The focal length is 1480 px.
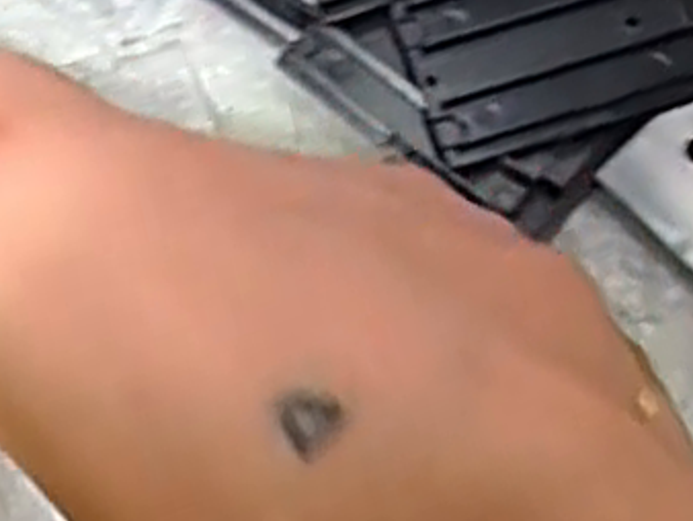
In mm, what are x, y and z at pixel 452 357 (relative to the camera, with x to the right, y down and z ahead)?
(14, 13, 193)

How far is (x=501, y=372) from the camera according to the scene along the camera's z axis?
195mm

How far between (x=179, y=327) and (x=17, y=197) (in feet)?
0.085

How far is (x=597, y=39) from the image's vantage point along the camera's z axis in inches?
11.20

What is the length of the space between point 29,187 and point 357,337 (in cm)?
4.6

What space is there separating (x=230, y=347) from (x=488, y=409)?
0.114ft

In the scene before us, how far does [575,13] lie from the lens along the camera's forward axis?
11.23 inches

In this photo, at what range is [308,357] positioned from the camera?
7.46 inches

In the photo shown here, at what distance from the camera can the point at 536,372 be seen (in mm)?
198

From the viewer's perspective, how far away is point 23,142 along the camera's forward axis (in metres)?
0.190

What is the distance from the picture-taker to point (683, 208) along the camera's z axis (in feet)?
0.944

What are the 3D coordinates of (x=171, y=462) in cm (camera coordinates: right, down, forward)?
(-2.2, 2.5, 18.9)

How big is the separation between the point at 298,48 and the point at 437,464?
4.79 inches

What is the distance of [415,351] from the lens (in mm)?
192

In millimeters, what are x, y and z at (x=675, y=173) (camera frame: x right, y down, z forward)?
(65, -17, 288)

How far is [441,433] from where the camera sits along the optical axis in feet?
0.631
